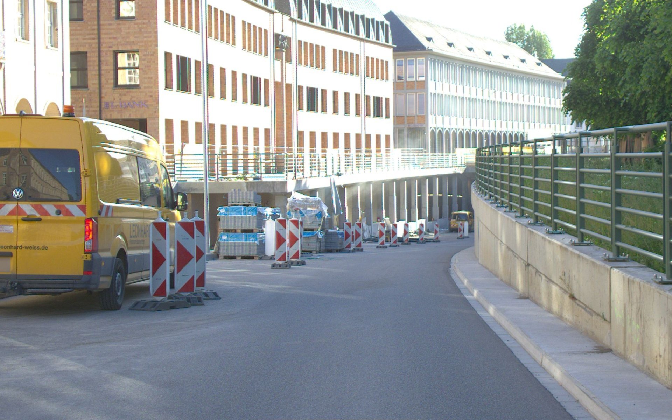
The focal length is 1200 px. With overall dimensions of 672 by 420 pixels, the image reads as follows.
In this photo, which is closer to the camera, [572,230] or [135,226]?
[572,230]

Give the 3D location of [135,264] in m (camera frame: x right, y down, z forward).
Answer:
(-2.71, 0.80, 16.40)

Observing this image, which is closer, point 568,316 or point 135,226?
point 568,316

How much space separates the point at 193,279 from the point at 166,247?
105 centimetres

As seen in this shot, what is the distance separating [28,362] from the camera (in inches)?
423

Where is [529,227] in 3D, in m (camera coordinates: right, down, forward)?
(2.90, 0.32, 17.82)

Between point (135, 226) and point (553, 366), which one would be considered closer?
point (553, 366)

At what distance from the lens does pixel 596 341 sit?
37.6 ft

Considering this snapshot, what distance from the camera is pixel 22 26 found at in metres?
48.4

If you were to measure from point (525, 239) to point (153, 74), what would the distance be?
50.7 m

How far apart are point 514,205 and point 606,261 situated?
38.3ft

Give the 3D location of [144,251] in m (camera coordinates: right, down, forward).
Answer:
(-2.61, 0.63, 16.51)

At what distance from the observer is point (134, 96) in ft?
219

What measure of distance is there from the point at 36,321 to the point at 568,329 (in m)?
6.34

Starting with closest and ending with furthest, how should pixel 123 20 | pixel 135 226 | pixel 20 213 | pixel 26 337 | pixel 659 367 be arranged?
1. pixel 659 367
2. pixel 26 337
3. pixel 20 213
4. pixel 135 226
5. pixel 123 20

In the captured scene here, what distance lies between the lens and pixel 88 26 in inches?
2641

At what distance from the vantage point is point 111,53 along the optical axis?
66901 mm

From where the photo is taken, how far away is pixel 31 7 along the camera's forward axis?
164 ft

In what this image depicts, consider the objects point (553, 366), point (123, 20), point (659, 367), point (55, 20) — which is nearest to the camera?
point (659, 367)

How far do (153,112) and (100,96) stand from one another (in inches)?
130

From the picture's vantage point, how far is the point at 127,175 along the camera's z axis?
53.8 feet

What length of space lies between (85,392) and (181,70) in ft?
200

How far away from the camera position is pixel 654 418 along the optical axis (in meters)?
7.51
